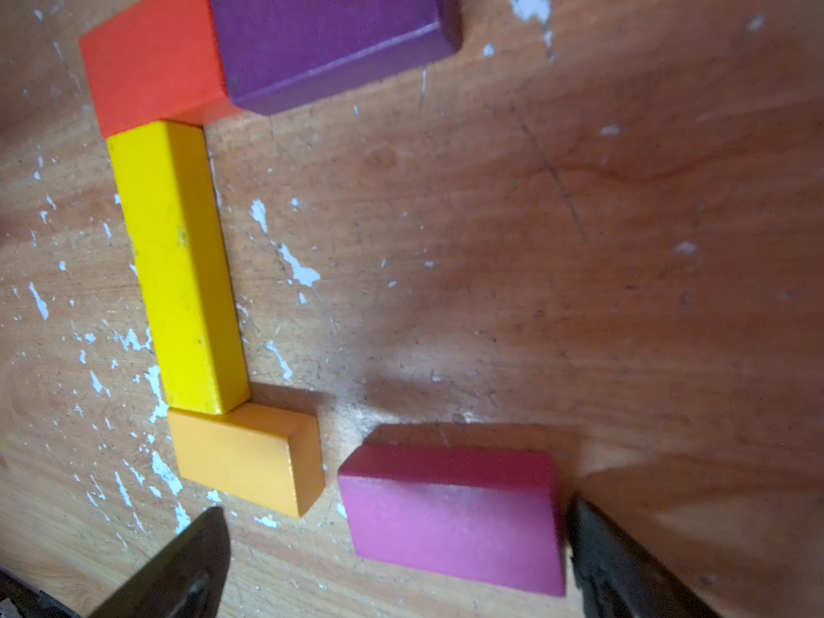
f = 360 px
For alignment with the magenta block near 453,518, what lateral step should the arm take in cm? Return JSON. Use signs: + is right. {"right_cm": 1.4}
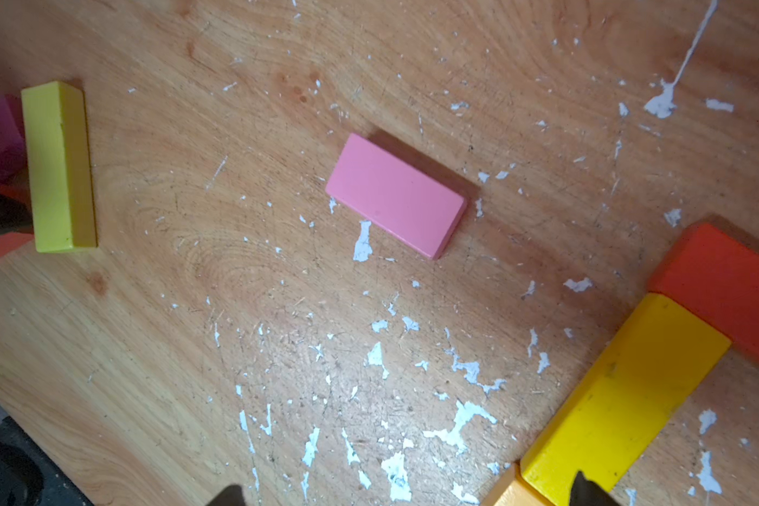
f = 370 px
For alignment with the pink block near 395,194, what lateral step should the arm take in cm? Return JSON. Positive means right. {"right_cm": -0.8}
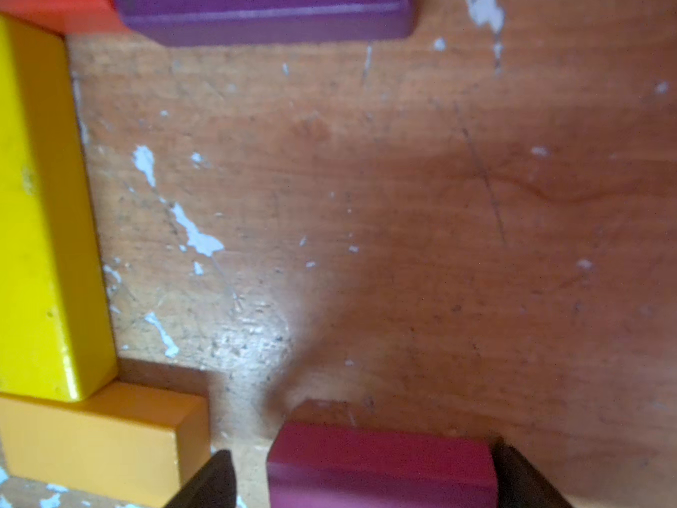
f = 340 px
For alignment with the pink block near 379,493, what lateral step should the arm take in cm? Return JSON. Positive means right. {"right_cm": 0.3}
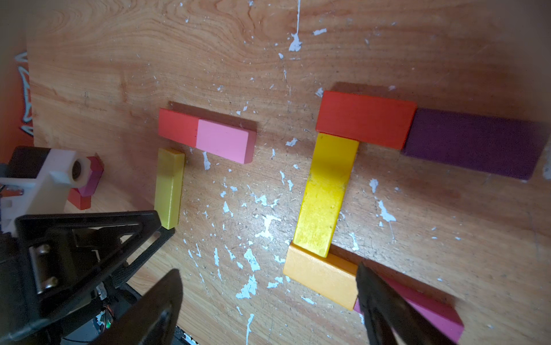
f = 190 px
For alignment with the purple block near 473,143, what lateral step should the arm take in cm? Return JSON. Use signs: + is right. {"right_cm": 11.7}
